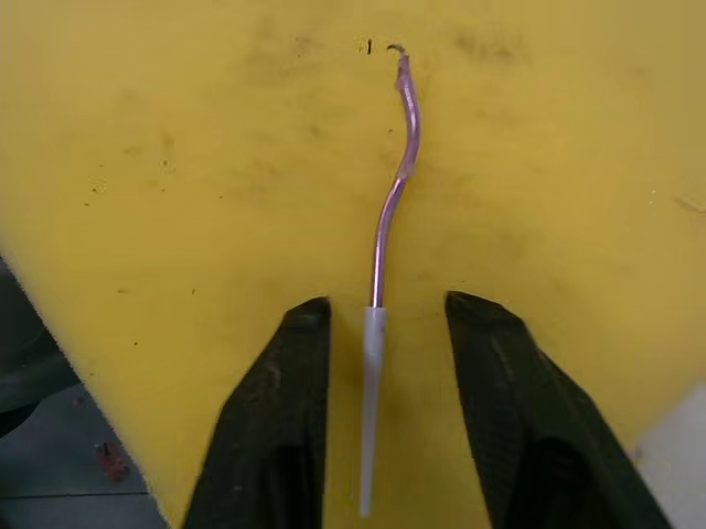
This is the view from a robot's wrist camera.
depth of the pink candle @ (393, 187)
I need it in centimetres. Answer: 11.3
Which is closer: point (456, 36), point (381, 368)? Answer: point (381, 368)
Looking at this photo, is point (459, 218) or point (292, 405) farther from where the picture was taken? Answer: point (459, 218)
